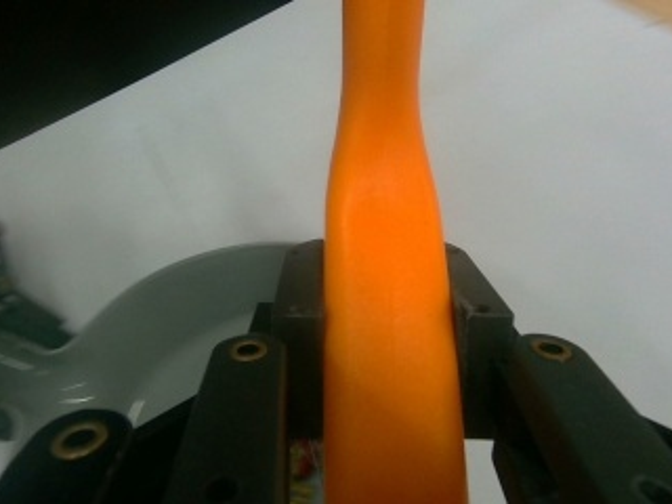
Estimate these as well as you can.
From where the camera stands, is the spot at pixel (x=181, y=139) or the orange spatula @ (x=381, y=316) closer? -> orange spatula @ (x=381, y=316)
I'm checking: the spot at pixel (x=97, y=114) further than 7 in from the camera? Answer yes or no. -> Yes
If you stretched a string from the spot at pixel (x=97, y=114) straight to the orange spatula @ (x=381, y=316), how long would it be in inches? Number only. -> 12.6
Please give distance of the spot at pixel (x=217, y=339) from the spot at pixel (x=265, y=353). Give it in inches. Number only. -> 6.0
what is distance of the spot at pixel (x=284, y=372) to the camera
Give it in inches. Number only. -> 2.6
How much distance separates the camera from the spot at pixel (x=217, y=339) in inches? Number only. -> 8.5
what's the real distance the spot at pixel (x=597, y=322) to the spot at pixel (x=110, y=416)
Give it in inches. Number only. -> 7.5
